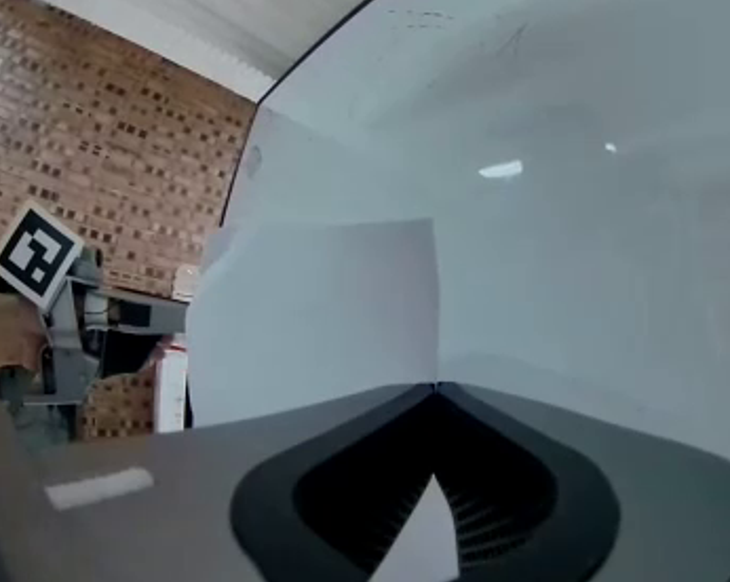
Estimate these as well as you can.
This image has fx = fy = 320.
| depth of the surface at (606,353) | 126 mm |
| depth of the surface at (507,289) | 173 mm |
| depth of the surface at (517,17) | 174 mm |
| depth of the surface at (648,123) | 108 mm |
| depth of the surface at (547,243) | 155 mm |
